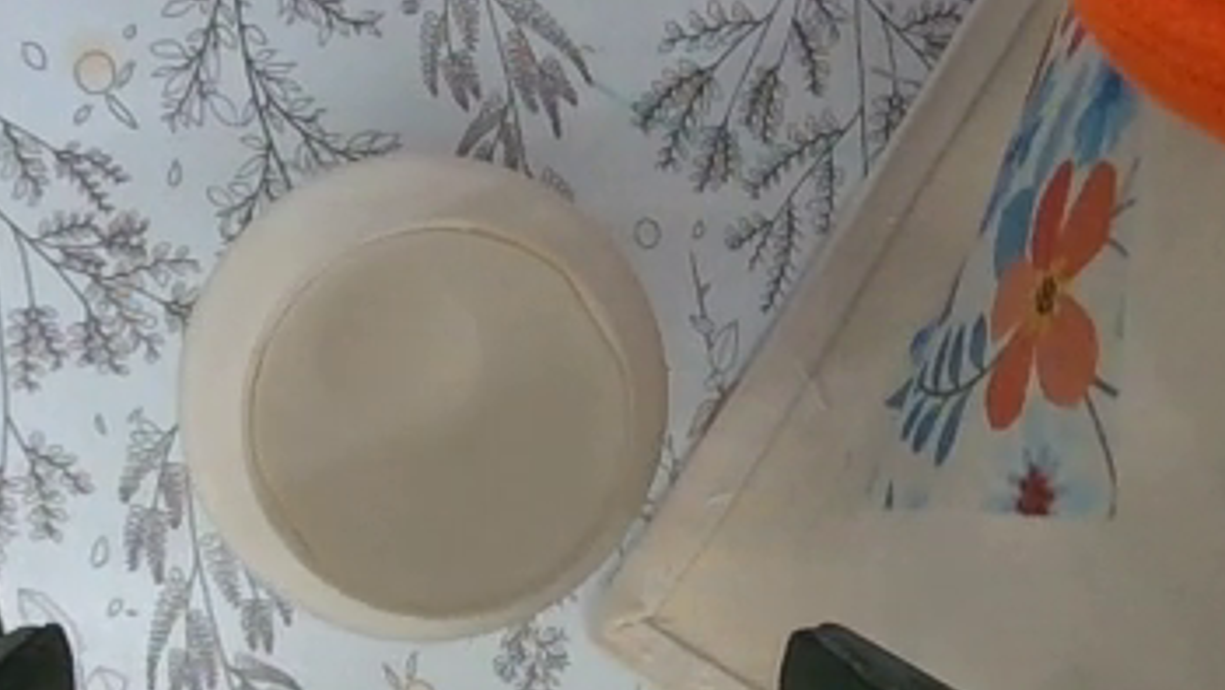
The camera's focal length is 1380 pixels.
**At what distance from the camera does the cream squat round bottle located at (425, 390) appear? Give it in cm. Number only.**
16.1

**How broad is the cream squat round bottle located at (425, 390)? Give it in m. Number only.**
0.064

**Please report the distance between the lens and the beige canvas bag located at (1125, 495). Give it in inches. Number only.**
6.6

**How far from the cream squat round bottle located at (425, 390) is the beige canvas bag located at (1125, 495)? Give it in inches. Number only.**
3.5

